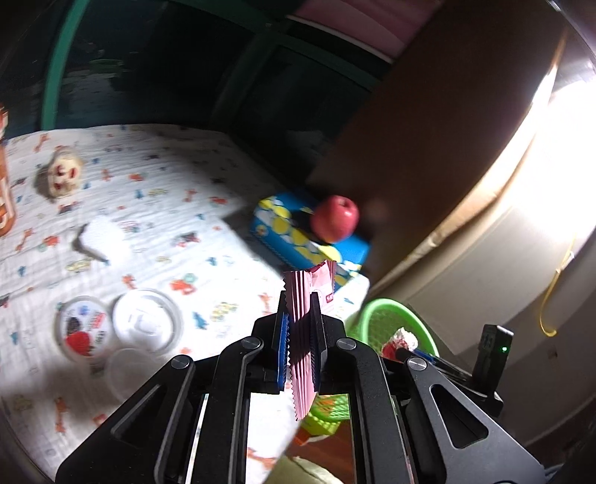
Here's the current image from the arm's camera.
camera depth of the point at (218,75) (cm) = 56.7
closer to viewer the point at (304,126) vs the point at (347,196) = point at (347,196)
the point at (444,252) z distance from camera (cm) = 73.8
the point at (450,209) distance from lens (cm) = 41.5
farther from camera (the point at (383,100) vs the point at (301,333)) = point at (383,100)
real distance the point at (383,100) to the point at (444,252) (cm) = 60.3
